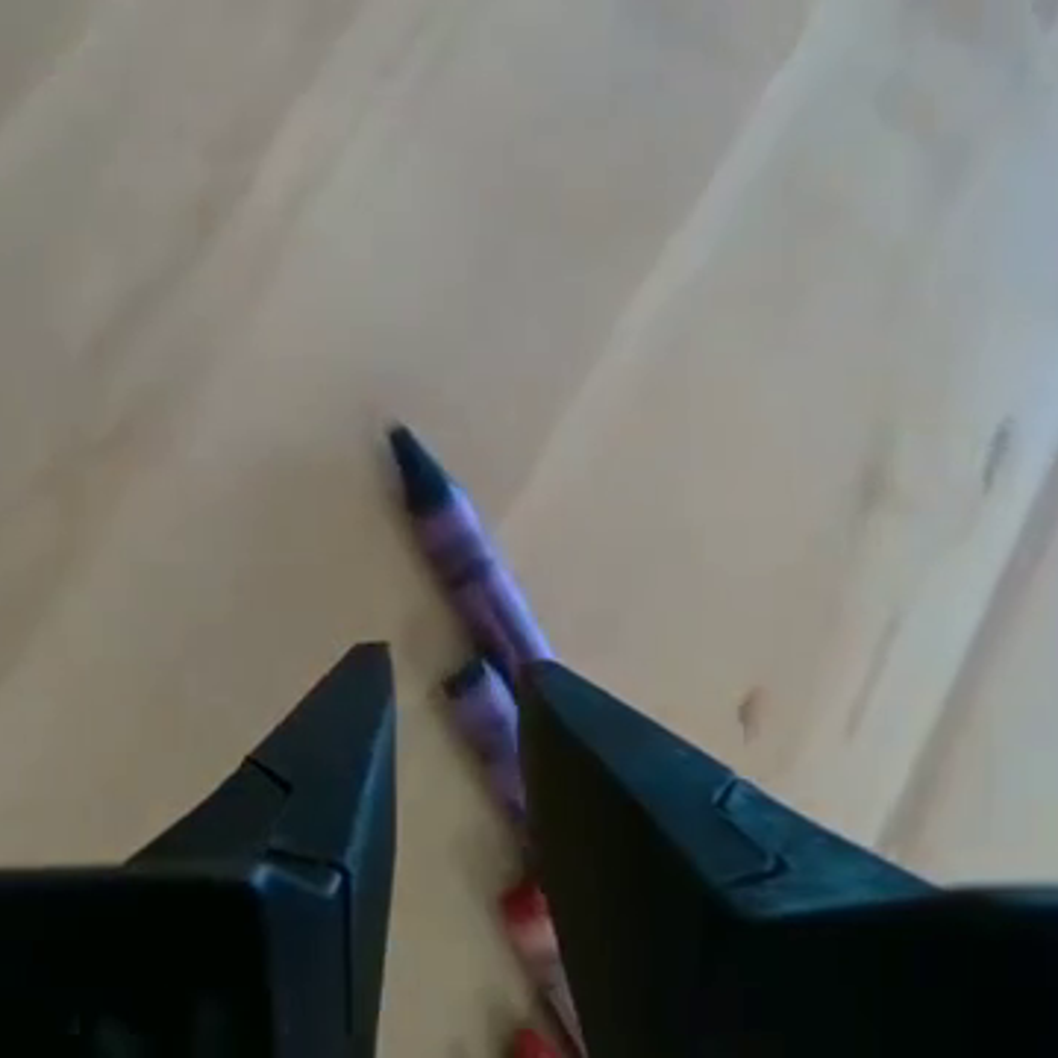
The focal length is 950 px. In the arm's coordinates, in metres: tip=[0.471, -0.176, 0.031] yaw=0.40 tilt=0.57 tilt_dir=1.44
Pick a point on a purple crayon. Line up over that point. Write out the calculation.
Purple crayon: pixel (462, 556)
Going straight down, the gripper lands at: (391, 682)
Offset right in the image ≈ 0.010 m
Offset up in the image ≈ 0.019 m
Image right, in the arm's axes = (cos(yaw), sin(yaw)) = (cos(0.40), sin(0.40)) = (0.921, 0.389)
Image up, in the arm's axes = (-sin(yaw), cos(yaw)) = (-0.389, 0.921)
Move = offset right · image right + offset up · image up = 0.010 · (0.921, 0.389) + 0.019 · (-0.389, 0.921) = (0.002, 0.021) m
Target = tip + move = (0.471, -0.176) + (0.002, 0.021) = (0.473, -0.155) m
Distance to move = √(0.002² + 0.021²) = 0.021 m
Lined up to begin with (within 0.02 m)? 0.021 ≥ 0.02, so no
